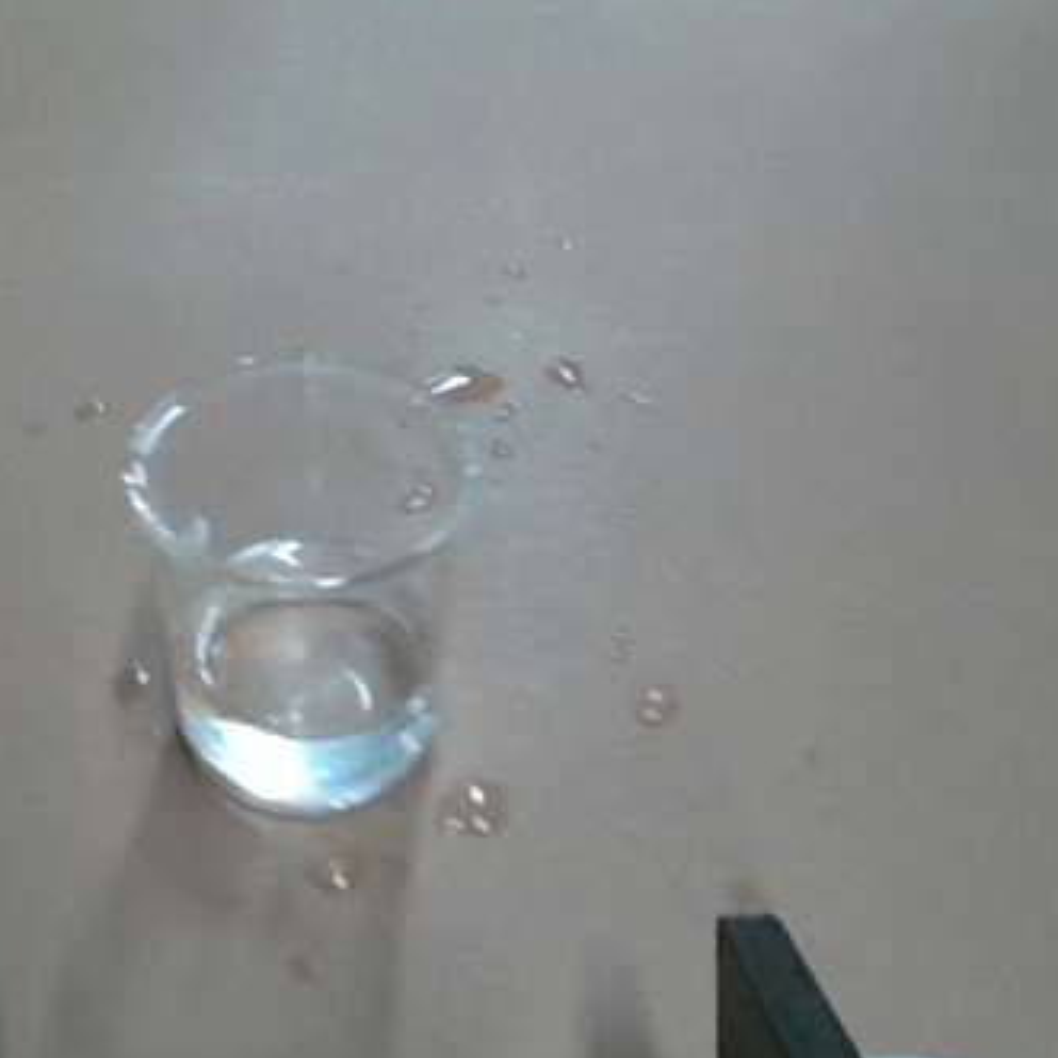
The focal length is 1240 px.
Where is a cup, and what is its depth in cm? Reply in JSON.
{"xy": [298, 487], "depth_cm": 25.2}
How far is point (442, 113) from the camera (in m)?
0.384
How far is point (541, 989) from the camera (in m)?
0.189
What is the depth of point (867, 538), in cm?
26.2
